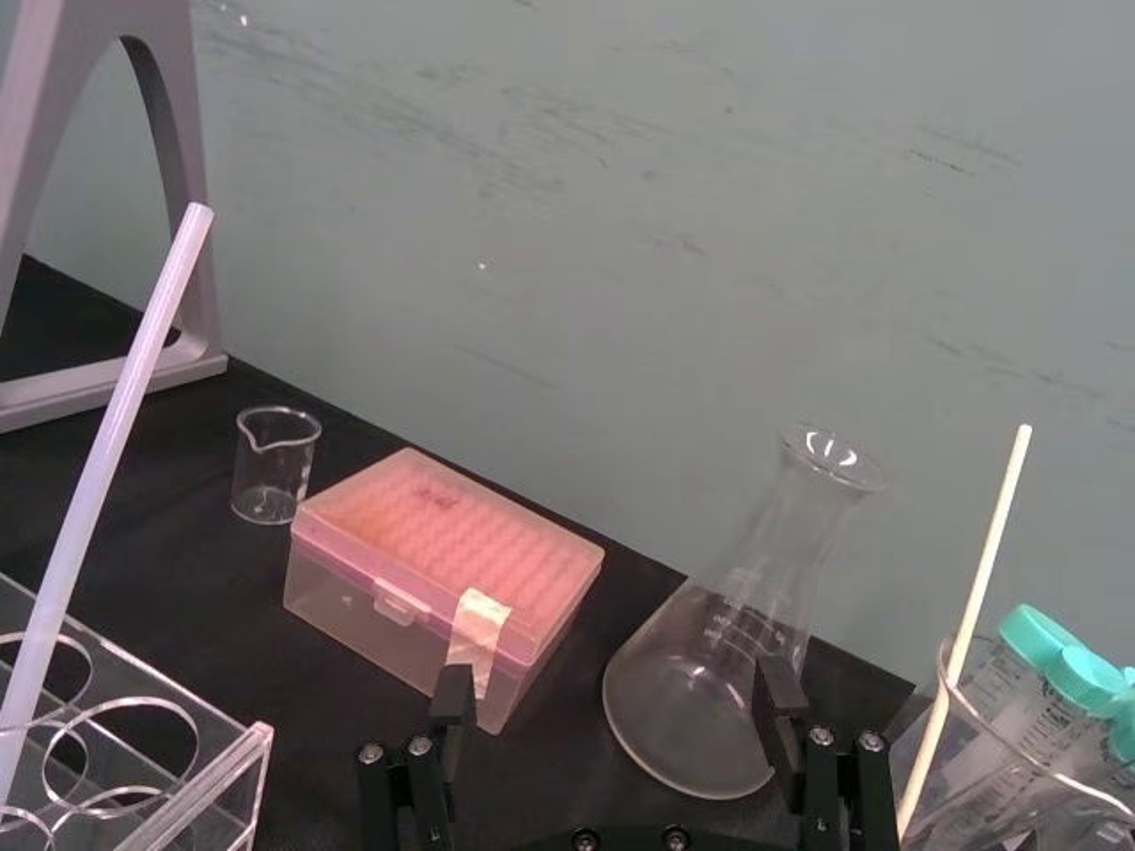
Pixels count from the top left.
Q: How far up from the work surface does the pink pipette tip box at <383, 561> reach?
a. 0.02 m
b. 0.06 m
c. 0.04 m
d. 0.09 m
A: b
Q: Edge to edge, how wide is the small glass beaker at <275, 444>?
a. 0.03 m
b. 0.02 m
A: a
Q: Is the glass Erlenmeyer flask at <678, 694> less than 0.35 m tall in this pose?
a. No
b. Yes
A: b
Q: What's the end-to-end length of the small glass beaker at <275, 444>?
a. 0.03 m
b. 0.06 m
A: b
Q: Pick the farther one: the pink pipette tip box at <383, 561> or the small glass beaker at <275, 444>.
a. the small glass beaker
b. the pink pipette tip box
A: a
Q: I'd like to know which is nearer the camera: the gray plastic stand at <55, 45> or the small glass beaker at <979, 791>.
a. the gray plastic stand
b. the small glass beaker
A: b
